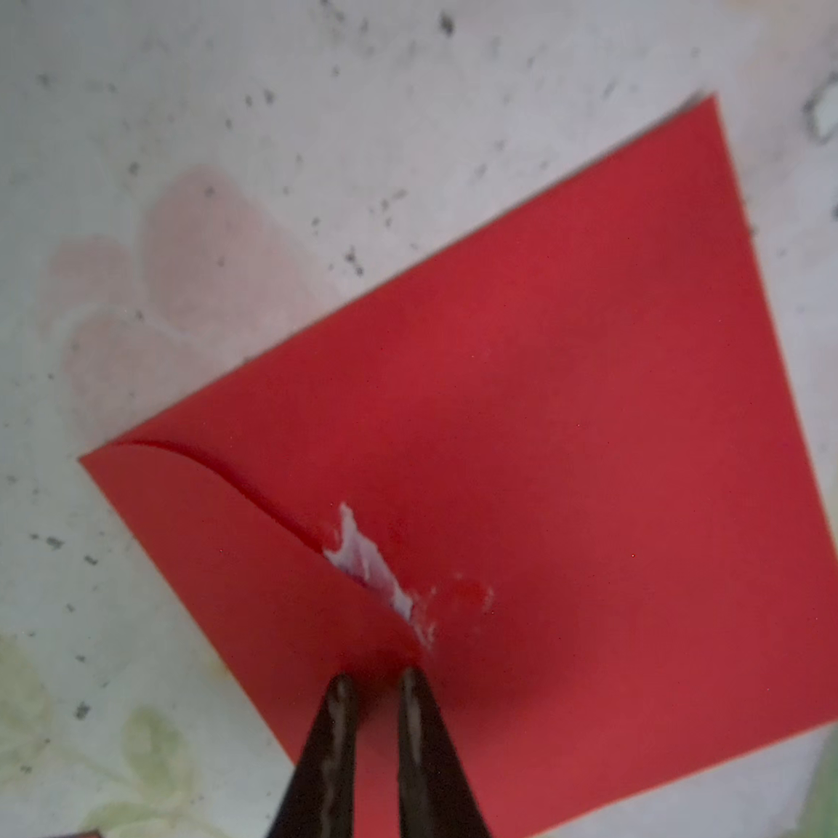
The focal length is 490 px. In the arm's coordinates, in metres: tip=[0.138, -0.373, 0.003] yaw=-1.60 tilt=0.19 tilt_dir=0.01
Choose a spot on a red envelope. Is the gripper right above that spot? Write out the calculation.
Red envelope: pixel (540, 410)
Spot straight below the gripper: (378, 694)
Gap right in the image ≈ 0.027 m
Gap up in the image ≈ 0.055 m
Image right, in the arm's axes = (cos(yaw), sin(yaw)) = (cos(-1.60), sin(-1.60)) = (-0.029, -1.000)
Image up, in the arm's axes = (-sin(yaw), cos(yaw)) = (1.000, -0.029)
Move = gap right · image right + gap up · image up = 0.027 · (-0.029, -1.000) + 0.055 · (1.000, -0.029) = (0.054, -0.029) m
Target = tip + move = (0.138, -0.373) + (0.054, -0.029) = (0.192, -0.402) m
Length of the move = √(0.054² + (-0.029)²) = 0.061 m
Lined up (within 0.02 m)? 0.061 ≥ 0.02, so no
